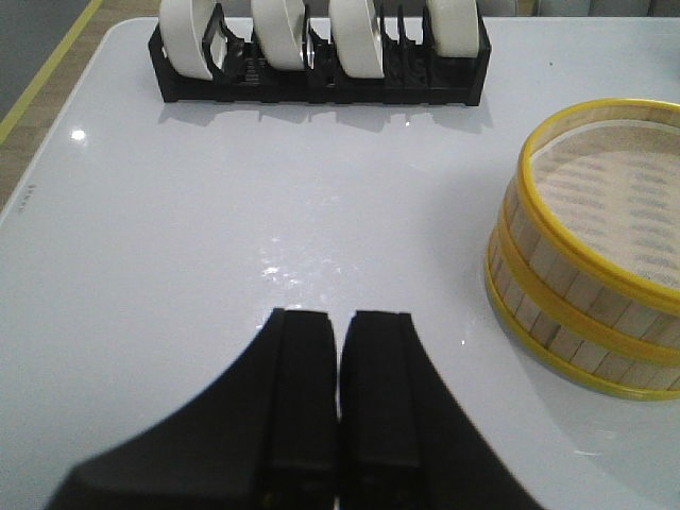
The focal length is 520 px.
Range to point (180, 390)? -> 16 inches
From the camera, how far is point (490, 222)? -> 21 inches
Estimate how far from the lens point (313, 245) is. -> 20 inches
